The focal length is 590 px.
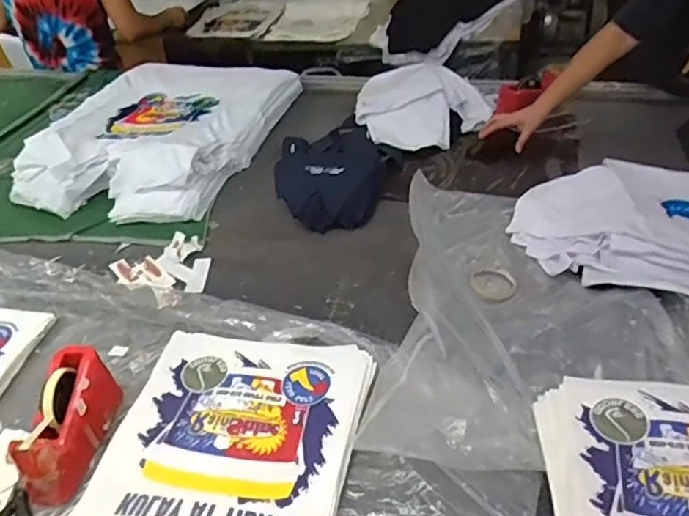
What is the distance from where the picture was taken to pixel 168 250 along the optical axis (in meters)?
1.256

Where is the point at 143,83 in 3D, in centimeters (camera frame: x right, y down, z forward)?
(-65.1, -56.6, 190.2)

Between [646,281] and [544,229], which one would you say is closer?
[646,281]

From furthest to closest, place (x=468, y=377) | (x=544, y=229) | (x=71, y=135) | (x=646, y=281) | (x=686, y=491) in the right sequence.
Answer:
(x=71, y=135) → (x=544, y=229) → (x=646, y=281) → (x=468, y=377) → (x=686, y=491)

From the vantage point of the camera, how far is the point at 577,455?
774mm

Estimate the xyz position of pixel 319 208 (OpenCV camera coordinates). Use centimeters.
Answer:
(-5.6, -11.0, 130.0)

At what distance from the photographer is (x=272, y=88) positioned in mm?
1767

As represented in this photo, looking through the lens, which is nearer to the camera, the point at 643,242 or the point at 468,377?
the point at 468,377

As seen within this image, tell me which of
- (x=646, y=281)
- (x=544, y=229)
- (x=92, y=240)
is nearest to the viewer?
(x=646, y=281)

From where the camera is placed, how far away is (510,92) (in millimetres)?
1606

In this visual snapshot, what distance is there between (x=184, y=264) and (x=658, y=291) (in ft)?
2.974

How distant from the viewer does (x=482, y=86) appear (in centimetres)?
187.8

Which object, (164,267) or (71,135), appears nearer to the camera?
(164,267)

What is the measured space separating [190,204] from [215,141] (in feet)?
0.691

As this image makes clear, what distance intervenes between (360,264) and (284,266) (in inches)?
6.31

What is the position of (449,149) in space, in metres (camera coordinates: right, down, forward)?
(0.287, -0.295, 1.605)

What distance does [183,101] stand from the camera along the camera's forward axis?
1763 millimetres

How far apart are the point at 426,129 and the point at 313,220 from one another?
1.688 ft

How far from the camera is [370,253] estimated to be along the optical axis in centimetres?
125.6

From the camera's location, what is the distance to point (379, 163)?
4.810ft

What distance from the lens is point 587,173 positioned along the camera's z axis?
4.242 feet

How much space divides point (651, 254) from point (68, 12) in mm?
2094

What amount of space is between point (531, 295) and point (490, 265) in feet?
0.345
